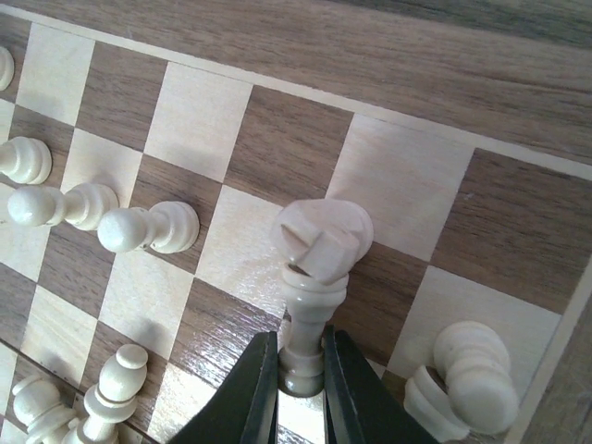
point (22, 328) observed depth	5.3 inches
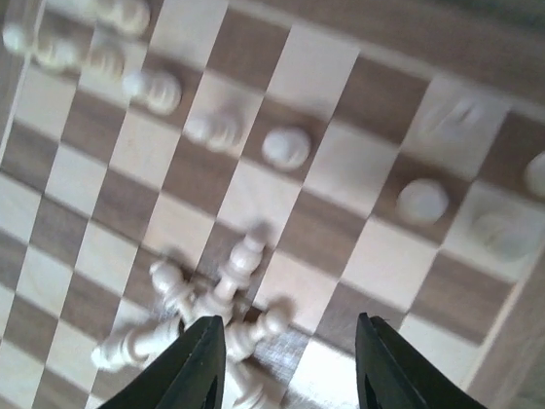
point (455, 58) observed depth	5.6 inches
